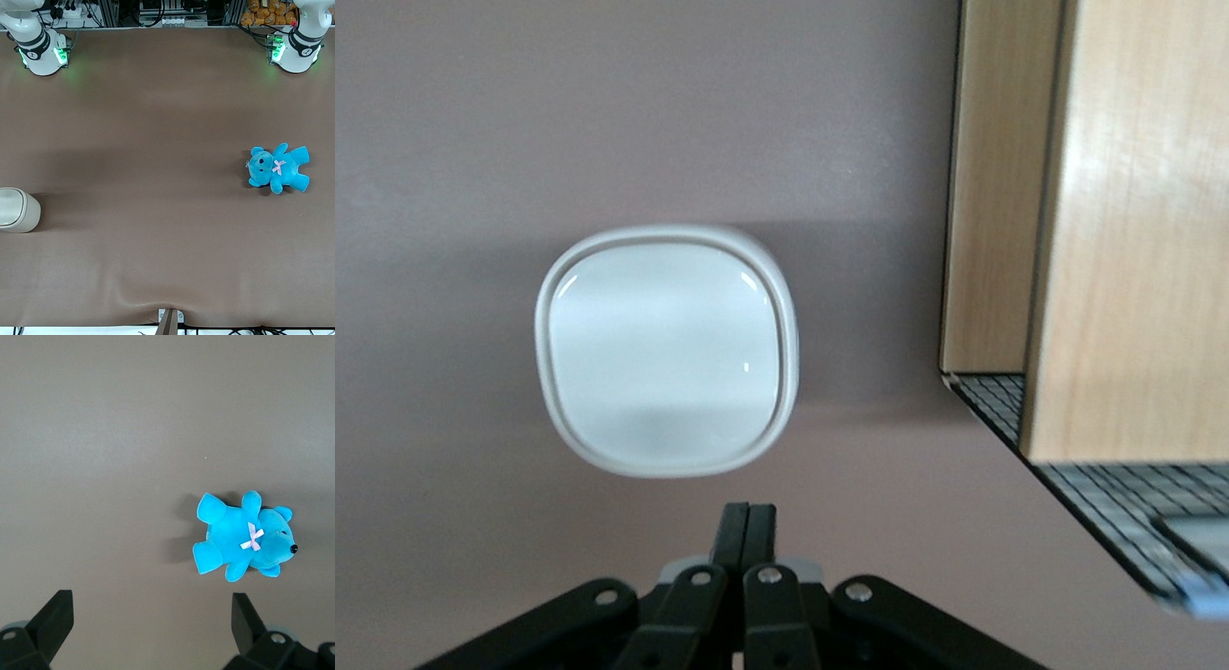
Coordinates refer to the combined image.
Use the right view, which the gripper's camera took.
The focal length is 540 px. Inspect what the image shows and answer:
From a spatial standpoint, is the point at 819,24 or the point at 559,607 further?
the point at 819,24

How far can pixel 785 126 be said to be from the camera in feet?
1.223

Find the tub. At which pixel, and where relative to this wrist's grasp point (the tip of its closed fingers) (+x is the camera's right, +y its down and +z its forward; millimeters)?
[668, 352], offset (-50, -45, 116)

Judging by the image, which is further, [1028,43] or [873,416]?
[873,416]

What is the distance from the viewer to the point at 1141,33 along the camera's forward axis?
214mm

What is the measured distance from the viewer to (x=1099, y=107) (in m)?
0.220

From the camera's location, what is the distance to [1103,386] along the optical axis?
9.78 inches

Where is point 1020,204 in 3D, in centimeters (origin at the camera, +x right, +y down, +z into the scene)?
(16.1, -9.1, 37.2)

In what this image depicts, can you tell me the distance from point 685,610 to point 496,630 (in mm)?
32

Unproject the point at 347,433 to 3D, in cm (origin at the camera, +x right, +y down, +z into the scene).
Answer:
(-34.8, 7.7, 42.1)

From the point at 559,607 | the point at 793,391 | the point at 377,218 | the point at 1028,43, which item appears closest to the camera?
the point at 559,607

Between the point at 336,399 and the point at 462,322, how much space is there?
0.400 ft

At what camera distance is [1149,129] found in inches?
8.77

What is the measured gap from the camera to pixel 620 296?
0.264 metres

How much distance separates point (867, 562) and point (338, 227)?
0.480 meters

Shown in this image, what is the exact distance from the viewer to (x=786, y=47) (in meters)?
0.361

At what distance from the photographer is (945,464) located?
1.422 feet

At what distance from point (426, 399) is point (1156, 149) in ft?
1.622
